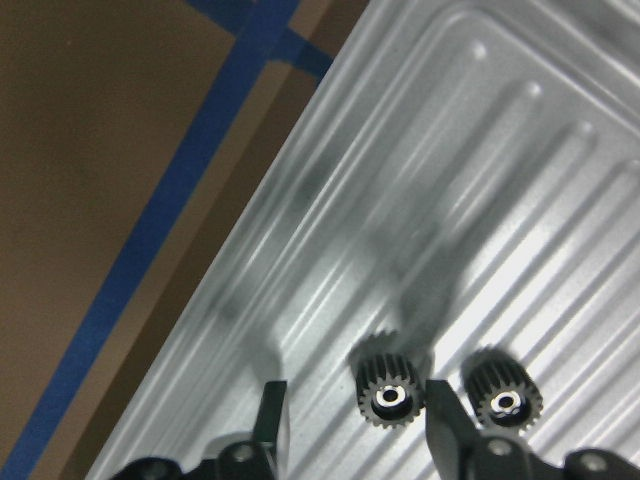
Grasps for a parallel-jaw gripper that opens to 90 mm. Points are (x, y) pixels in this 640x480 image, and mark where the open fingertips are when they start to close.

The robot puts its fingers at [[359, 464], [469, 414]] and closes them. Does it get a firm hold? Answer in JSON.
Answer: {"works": false, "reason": "misses"}

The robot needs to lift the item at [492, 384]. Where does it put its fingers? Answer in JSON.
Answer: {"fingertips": [[443, 417], [562, 362]]}

